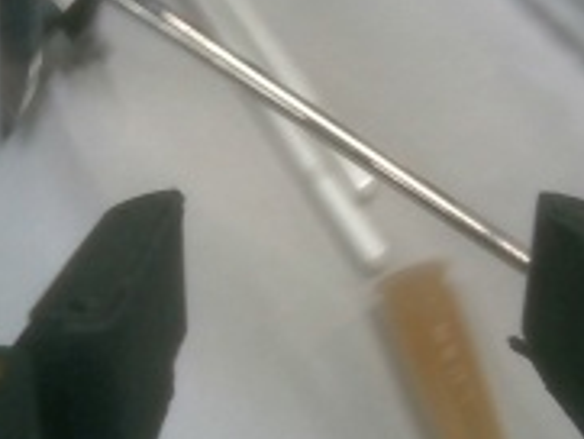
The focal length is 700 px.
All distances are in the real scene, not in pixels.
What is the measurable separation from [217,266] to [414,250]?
5.6 centimetres

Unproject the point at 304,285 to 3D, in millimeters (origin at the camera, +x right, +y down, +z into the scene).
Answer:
(4, 18, 197)

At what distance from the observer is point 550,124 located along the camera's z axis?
0.708ft

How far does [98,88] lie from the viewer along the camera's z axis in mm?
229

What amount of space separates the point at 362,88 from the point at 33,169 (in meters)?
0.106

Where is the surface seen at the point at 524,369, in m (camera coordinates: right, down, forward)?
(0.061, 0.039, 0.185)

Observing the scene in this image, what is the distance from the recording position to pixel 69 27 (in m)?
0.239

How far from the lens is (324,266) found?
200 millimetres

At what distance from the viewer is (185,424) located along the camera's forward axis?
0.183 m

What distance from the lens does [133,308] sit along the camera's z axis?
0.074 meters

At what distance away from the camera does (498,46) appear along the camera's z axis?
22.9cm

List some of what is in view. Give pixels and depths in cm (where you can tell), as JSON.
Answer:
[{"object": "rod", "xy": [285, 104]}, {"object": "brown wooden handle", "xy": [450, 405], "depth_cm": 17.2}]

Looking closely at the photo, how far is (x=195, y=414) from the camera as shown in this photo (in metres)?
0.184

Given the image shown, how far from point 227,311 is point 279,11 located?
4.23 inches

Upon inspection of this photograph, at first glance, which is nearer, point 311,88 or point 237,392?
point 237,392

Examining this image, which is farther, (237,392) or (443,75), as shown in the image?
(443,75)

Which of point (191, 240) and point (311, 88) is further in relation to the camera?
point (311, 88)

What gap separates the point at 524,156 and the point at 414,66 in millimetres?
46
